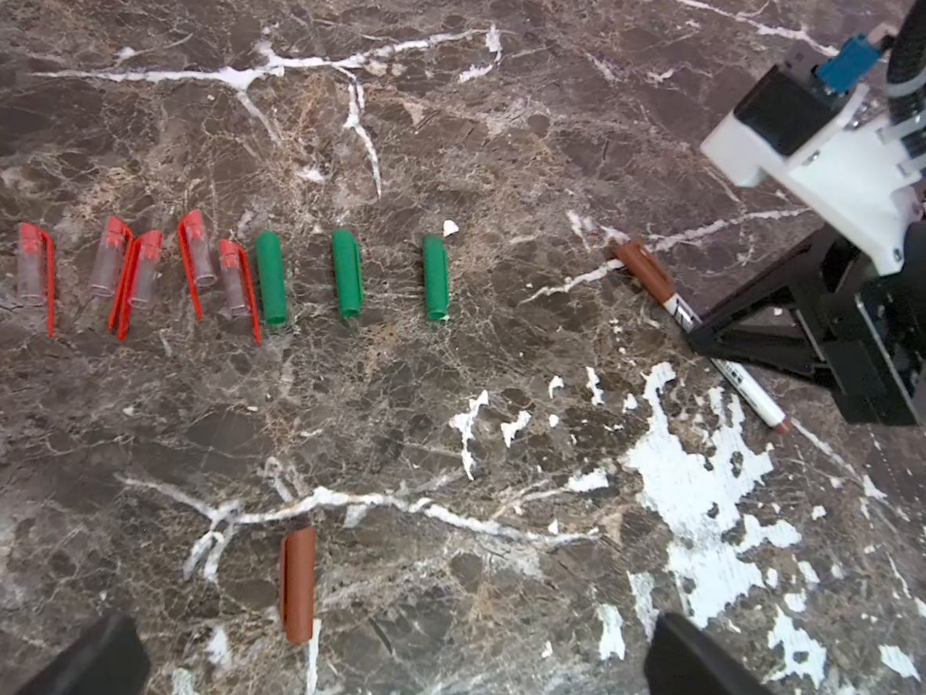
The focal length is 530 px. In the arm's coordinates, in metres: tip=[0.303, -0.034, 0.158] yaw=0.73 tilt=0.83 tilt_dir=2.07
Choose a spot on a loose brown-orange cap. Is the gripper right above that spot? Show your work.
Loose brown-orange cap: at (297, 584)
Spot straight below the gripper: (301, 585)
Offset right in the image: about -0.002 m
Offset up in the image: about 0.001 m
Image right, in the arm's axes = (cos(yaw), sin(yaw)) = (cos(0.73), sin(0.73)) = (0.745, 0.667)
Image up, in the arm's axes = (-sin(yaw), cos(yaw)) = (-0.667, 0.745)
Move = offset right * image right + offset up * image up = -0.002 * (0.745, 0.667) + 0.001 * (-0.667, 0.745) = (-0.002, -0.001) m
New position = tip + move = (0.303, -0.034) + (-0.002, -0.001) = (0.301, -0.035) m
Distance to move = sqrt((-0.002)^2 + (-0.001)^2) = 0.002 m
Lined up (within 0.02 m)? 0.002 < 0.02, so yes
